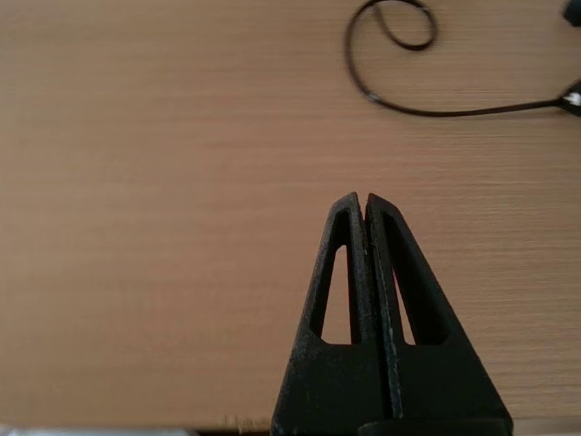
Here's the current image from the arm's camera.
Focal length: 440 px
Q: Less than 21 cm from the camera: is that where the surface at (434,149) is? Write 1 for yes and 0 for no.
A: 0
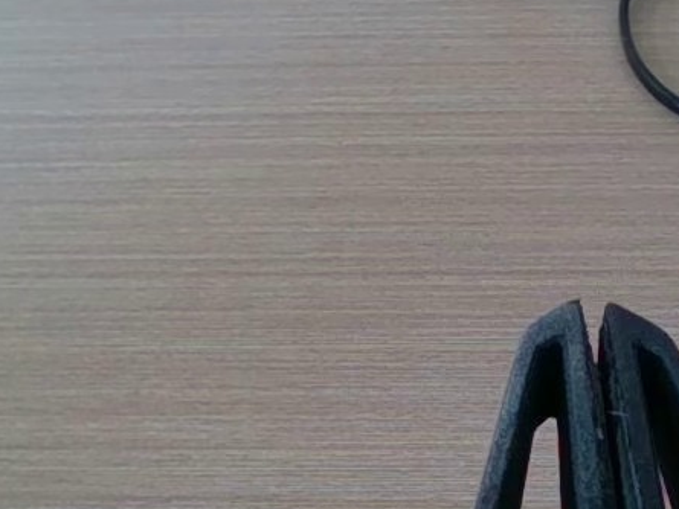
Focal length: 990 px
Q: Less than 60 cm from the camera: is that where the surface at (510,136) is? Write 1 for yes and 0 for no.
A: 1
